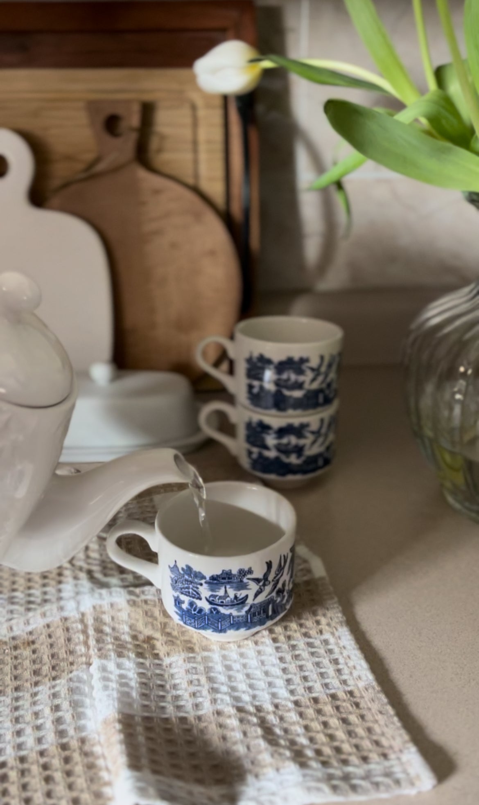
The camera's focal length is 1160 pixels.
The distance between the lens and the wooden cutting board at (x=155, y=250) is 983 millimeters.
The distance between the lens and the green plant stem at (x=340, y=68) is 852 millimeters.
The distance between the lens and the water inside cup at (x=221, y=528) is 780 millimeters.
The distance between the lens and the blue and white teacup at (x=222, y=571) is 683 millimeters.
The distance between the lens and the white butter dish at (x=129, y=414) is 896 millimeters.
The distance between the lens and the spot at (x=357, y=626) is 725 millimeters.
